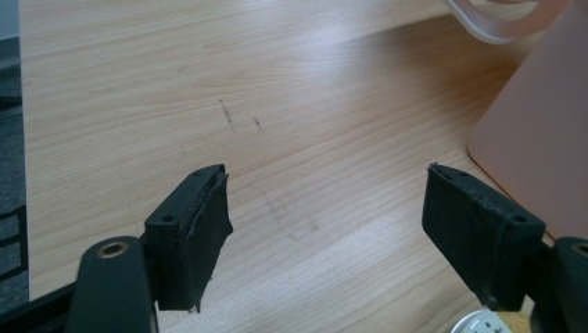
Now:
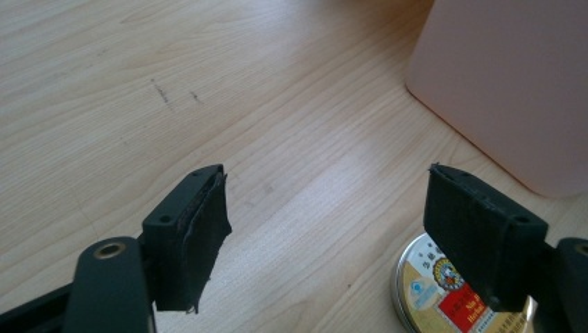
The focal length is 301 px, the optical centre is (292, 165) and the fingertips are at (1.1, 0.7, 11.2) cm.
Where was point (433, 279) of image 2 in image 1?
out of view
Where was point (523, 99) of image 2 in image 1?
out of view
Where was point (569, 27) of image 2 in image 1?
out of view
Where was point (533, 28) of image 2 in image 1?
out of view
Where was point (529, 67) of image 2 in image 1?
out of view
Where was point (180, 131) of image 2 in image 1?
[238, 151]
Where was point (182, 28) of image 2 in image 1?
[256, 60]
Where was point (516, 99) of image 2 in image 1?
out of view
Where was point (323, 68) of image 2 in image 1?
[385, 119]
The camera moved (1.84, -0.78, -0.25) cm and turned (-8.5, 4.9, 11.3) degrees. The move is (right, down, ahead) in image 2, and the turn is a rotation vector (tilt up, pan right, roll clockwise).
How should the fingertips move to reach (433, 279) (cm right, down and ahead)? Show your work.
Same point in image 1: out of view, so can't triangulate
Estimated depth ≈ 16.1 cm
Right of the camera = (x - centre x) · depth / focal length = (433 - 292) · 16.1 / 301 = 7.5 cm
Down from the camera = (y - centre y) · depth / focal length = (279 - 165) · 16.1 / 301 = 6.1 cm
From the fingertips = (right, down, depth) - fingertips = (7.5, 6.1, 16.1) - (1.1, 0.7, 11.2) = (6.4, 5.4, 4.9) cm
If I closed now, would that point be between the fingertips? no
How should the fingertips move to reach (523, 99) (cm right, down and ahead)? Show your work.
Same point in image 1: out of view, so can't triangulate
Estimated depth ≈ 18.0 cm
Right of the camera ≈ 14.0 cm
Down from the camera ≈ -4.0 cm
From the fingertips = (right, down, depth) - fingertips = (14.0, -4.0, 18.0) - (1.1, 0.7, 11.2) = (12.9, -4.7, 6.8) cm
If I closed now, would that point be between the fingertips? no
